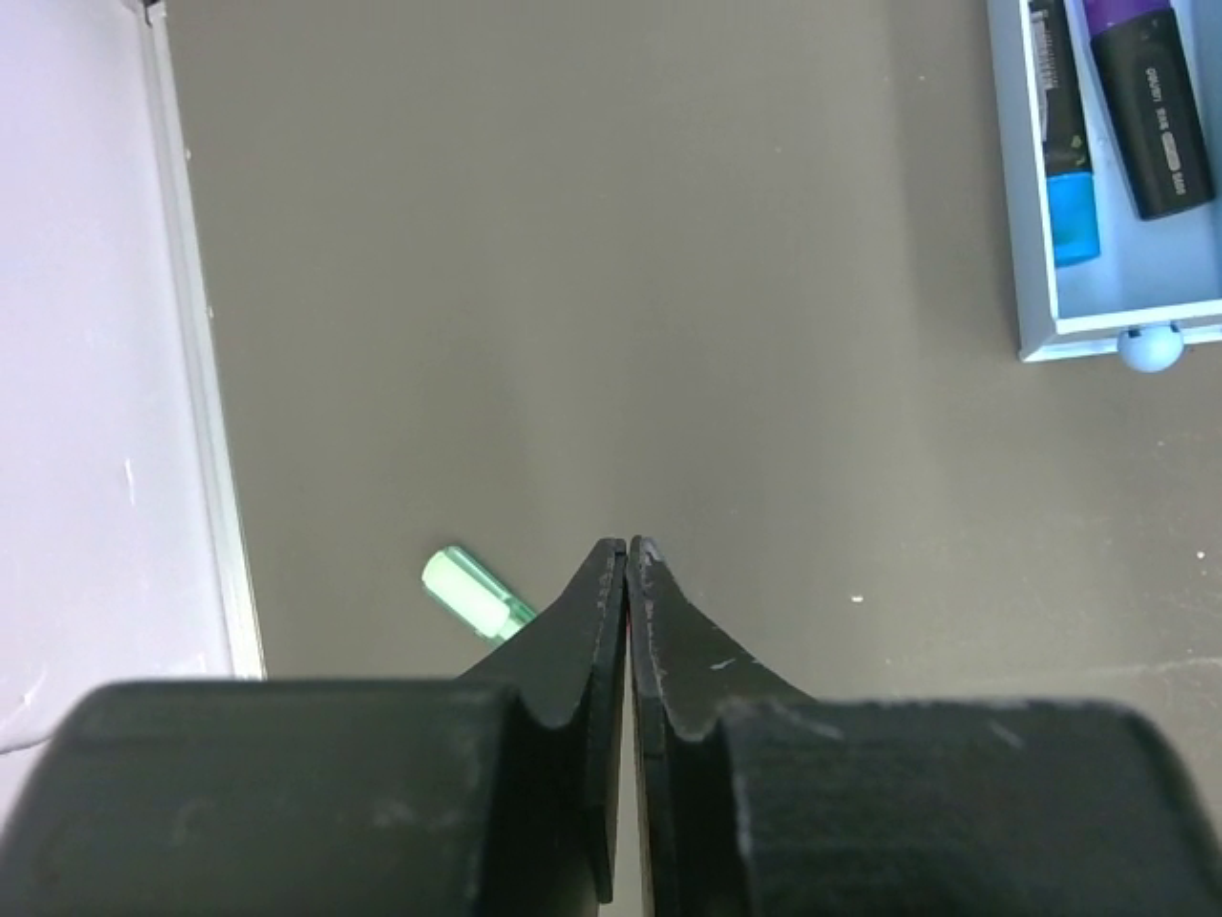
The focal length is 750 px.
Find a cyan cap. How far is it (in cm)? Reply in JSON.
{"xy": [1072, 191], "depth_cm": 28.2}
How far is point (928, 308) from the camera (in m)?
0.314
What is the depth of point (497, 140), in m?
0.372
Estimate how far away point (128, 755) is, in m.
0.032
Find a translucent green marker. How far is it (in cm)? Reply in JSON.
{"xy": [455, 577], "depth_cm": 36.1}
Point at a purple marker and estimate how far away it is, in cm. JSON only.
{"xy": [1135, 33], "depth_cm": 27.4}
